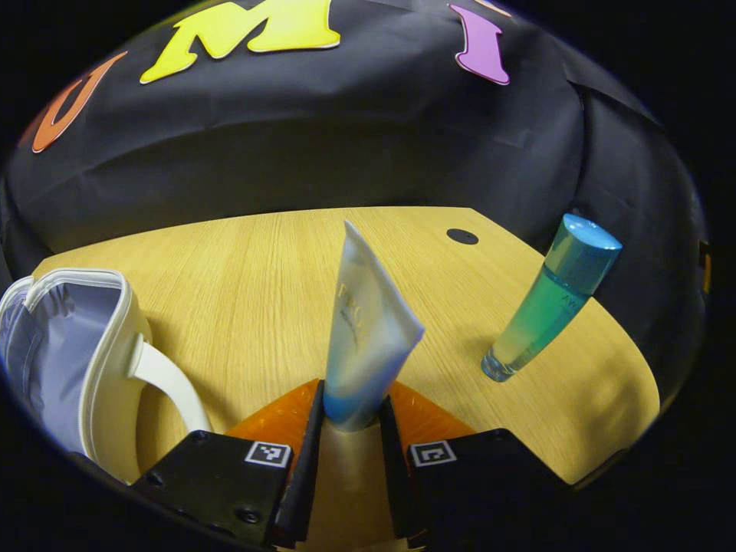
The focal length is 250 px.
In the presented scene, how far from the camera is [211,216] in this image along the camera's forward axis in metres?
0.32

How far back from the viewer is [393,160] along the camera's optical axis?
36.2cm

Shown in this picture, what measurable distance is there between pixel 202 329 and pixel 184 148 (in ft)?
0.98

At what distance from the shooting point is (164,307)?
0.18 meters

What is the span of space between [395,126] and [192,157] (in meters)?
0.32

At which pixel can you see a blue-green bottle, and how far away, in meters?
[550,299], 0.102 meters

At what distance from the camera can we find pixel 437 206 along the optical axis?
45.4cm

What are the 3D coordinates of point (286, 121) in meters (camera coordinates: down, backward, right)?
(-0.254, -0.269, -0.114)

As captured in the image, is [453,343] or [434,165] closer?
[453,343]

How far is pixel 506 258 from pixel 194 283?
39.5 cm

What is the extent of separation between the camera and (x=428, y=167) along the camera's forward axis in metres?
0.39

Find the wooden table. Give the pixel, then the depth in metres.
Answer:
(235, 268), 0.239 metres

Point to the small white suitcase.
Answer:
(67, 345)

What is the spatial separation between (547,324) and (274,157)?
0.38 m

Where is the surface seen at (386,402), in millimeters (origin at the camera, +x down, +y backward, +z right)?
(71, -107, 10)

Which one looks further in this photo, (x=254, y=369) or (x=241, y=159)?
(x=241, y=159)

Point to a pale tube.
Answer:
[366, 330]

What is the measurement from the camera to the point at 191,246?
0.27 metres

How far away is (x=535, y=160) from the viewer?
16.40 inches

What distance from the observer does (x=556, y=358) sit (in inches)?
6.44

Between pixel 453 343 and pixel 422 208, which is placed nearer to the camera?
pixel 453 343
